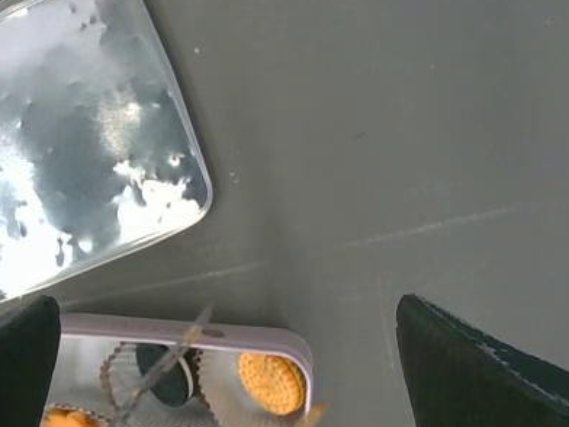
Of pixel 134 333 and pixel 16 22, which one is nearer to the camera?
pixel 134 333

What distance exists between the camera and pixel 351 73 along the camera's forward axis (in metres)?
0.365

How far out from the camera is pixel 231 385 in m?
0.351

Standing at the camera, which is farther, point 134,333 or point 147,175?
point 147,175

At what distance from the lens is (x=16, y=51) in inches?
14.76

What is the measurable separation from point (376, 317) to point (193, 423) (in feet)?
0.432

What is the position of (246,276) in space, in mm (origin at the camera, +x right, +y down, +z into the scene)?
(-25, 41, 369)

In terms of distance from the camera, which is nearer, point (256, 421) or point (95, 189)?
point (256, 421)

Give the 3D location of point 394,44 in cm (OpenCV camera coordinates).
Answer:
(6.8, -10.5, 36.3)

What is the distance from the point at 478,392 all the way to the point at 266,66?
0.973 ft

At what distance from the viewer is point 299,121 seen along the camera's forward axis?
0.366 m

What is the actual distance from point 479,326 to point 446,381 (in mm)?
263

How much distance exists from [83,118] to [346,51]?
0.177m

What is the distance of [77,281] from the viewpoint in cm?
37.5

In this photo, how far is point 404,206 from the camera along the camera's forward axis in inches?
14.32

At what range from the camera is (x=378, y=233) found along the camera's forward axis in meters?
0.365

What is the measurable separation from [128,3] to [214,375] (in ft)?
0.809

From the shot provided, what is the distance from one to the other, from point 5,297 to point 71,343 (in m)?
0.060

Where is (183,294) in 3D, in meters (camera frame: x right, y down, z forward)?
(-0.067, 0.053, 0.371)

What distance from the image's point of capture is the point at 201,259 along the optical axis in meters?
0.370

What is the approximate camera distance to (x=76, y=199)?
373 millimetres
